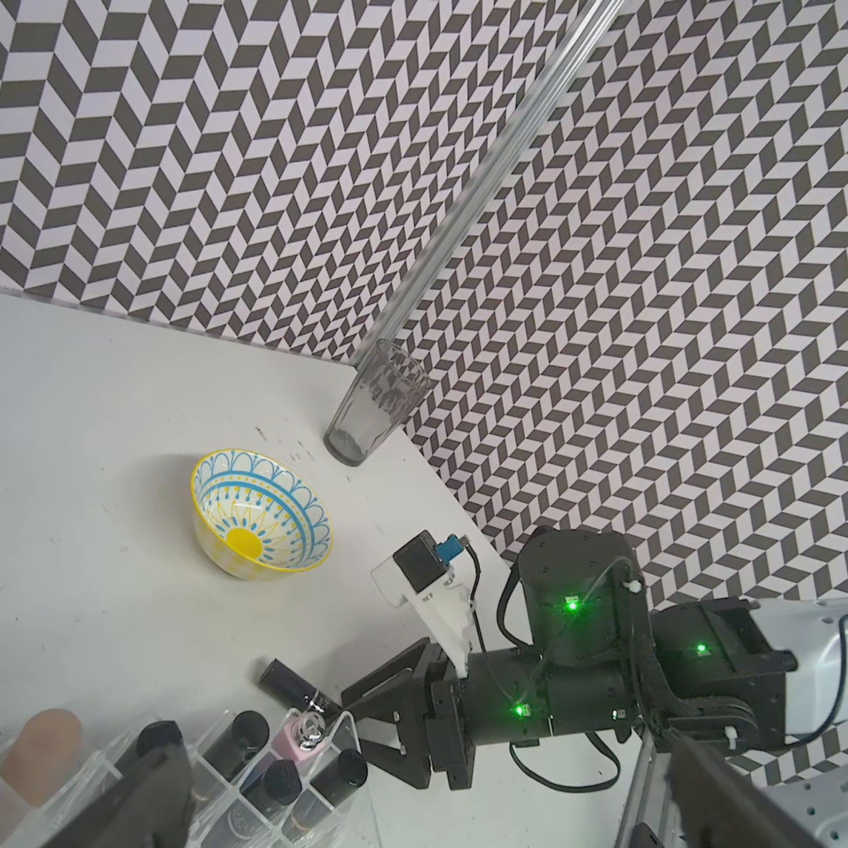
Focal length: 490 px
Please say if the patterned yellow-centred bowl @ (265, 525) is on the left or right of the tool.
left
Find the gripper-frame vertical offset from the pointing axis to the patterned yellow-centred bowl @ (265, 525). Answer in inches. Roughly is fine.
down: 6
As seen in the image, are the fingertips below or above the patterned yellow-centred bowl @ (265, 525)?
below
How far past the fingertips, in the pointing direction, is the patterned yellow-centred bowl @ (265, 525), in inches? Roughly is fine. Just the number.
13
